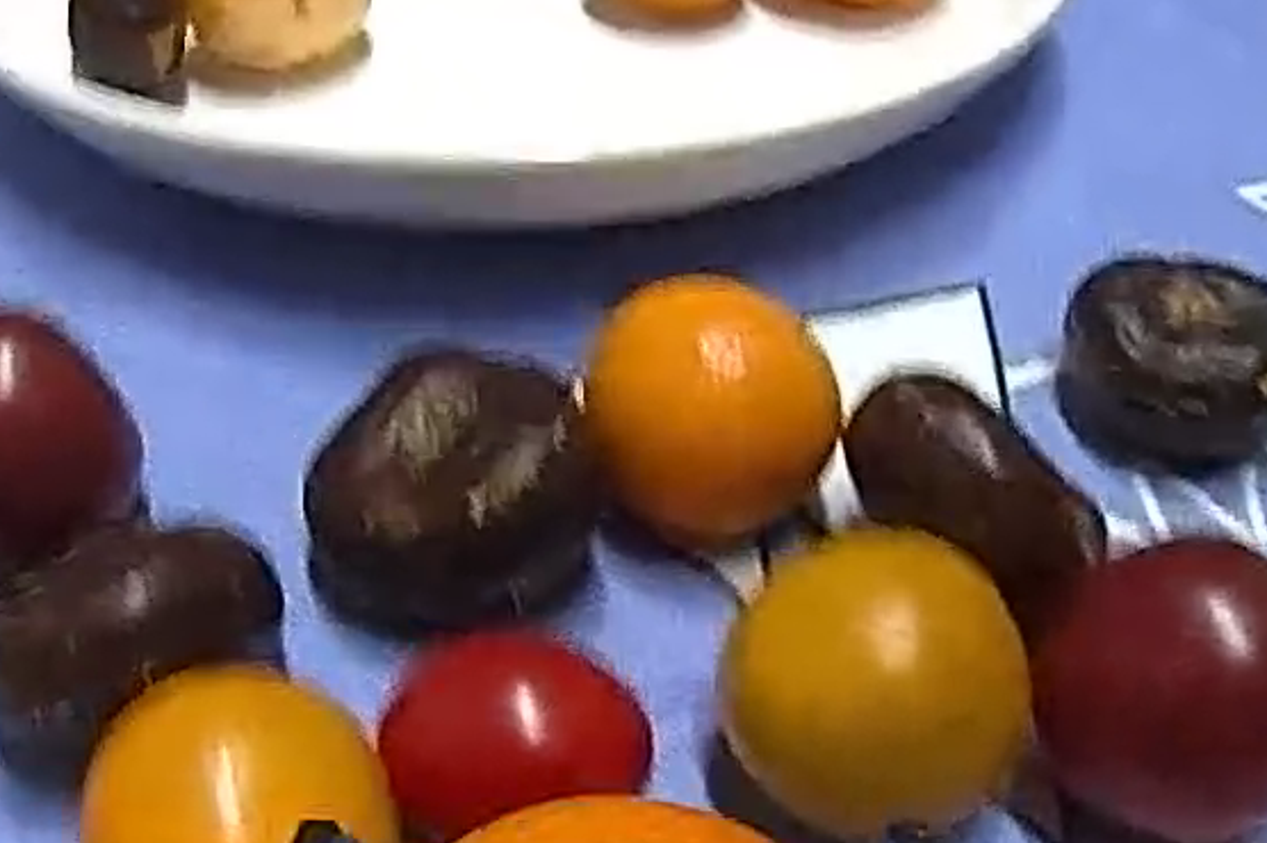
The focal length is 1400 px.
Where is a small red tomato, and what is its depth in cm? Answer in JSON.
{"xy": [516, 727], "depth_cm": 15.4}
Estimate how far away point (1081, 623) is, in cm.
16.0
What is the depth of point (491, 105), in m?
0.268
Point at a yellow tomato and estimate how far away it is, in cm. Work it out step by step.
Pixel: (873, 677)
Opposite edges: (718, 714), (1027, 655)
Apparent size = √((1027 - 718)² + (714 - 655)²) = 315 px
True size ≈ 3.6 cm
Distance = focal length × true size / apparent size = 1400 × 3.6 / 315 = 16.0 cm
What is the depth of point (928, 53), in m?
0.283
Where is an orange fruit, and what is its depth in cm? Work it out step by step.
Pixel: (707, 406)
Opposite edges: (592, 450), (833, 372)
Apparent size = √((833 - 592)² + (450 - 372)²) = 253 px
True size ≈ 3.4 cm
Distance = focal length × true size / apparent size = 1400 × 3.4 / 253 = 18.8 cm
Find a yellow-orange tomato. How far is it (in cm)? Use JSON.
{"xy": [231, 814], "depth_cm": 13.7}
